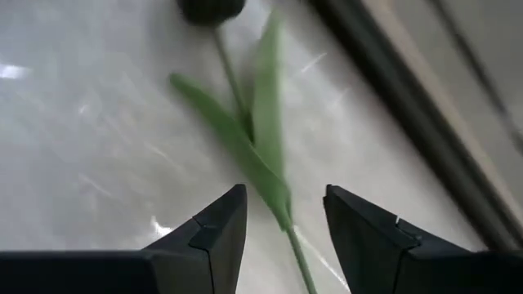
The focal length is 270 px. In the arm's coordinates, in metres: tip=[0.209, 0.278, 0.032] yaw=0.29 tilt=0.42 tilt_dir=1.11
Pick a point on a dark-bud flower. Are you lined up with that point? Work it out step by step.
Dark-bud flower: at (244, 130)
Where the gripper would land: (263, 181)
Gap right in the picture ≈ -0.009 m
Gap up in the picture ≈ 0.028 m
Picture right, in the arm's axes = (cos(yaw), sin(yaw)) = (cos(0.29), sin(0.29)) = (0.958, 0.286)
Picture up, in the arm's axes = (-sin(yaw), cos(yaw)) = (-0.286, 0.958)
Move = gap right × picture right + gap up × picture up = -0.009 × (0.958, 0.286) + 0.028 × (-0.286, 0.958) = (-0.017, 0.024) m
Goal = tip + move = (0.209, 0.278) + (-0.017, 0.024) = (0.192, 0.302) m
Length of the move = √((-0.017)² + 0.024²) = 0.029 m
Lined up (within 0.02 m)? 0.029 ≥ 0.02, so no
